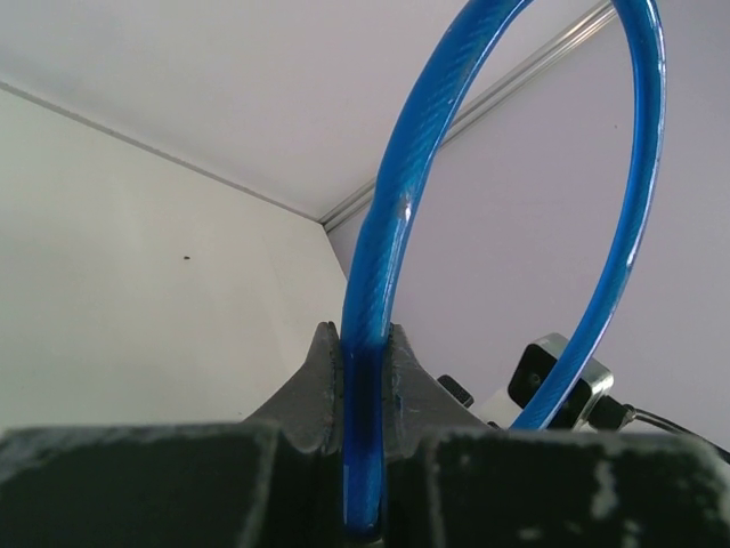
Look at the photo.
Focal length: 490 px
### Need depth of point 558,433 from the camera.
35 millimetres.

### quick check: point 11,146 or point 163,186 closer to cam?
Point 11,146.

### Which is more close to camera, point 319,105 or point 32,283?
Point 32,283.

